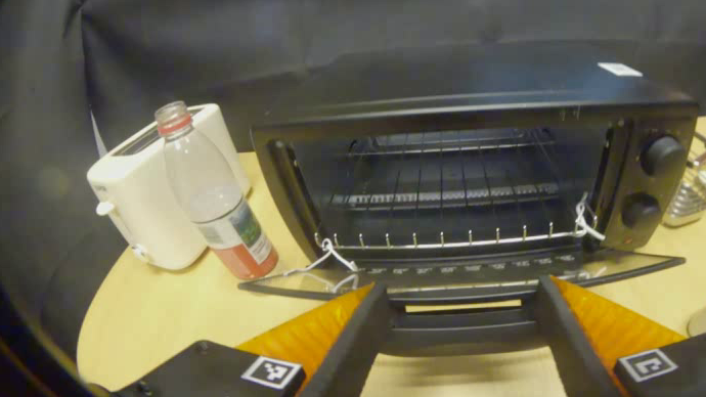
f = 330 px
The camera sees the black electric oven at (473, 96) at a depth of 8 in.
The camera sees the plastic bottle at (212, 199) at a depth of 11 in.
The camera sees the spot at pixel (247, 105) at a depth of 24 in.
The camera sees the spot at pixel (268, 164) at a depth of 10 in.
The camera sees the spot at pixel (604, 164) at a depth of 7 in.
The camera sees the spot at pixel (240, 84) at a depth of 23 in.
